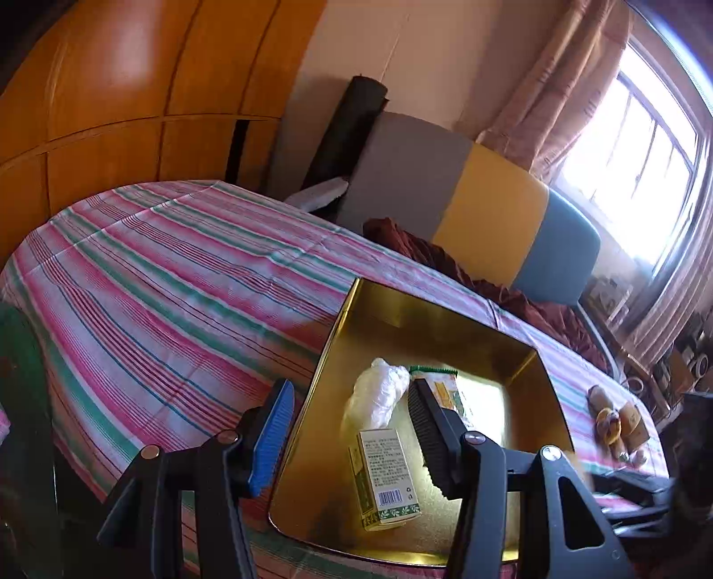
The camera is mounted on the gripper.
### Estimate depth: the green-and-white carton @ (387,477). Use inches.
5.9 inches.

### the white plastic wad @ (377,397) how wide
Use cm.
3.5 centimeters.

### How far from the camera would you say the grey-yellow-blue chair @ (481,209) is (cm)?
87.4 centimeters.

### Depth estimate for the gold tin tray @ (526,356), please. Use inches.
12.4 inches.

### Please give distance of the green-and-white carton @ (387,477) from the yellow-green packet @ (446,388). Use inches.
5.1 inches.

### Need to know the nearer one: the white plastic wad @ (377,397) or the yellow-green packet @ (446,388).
The white plastic wad.

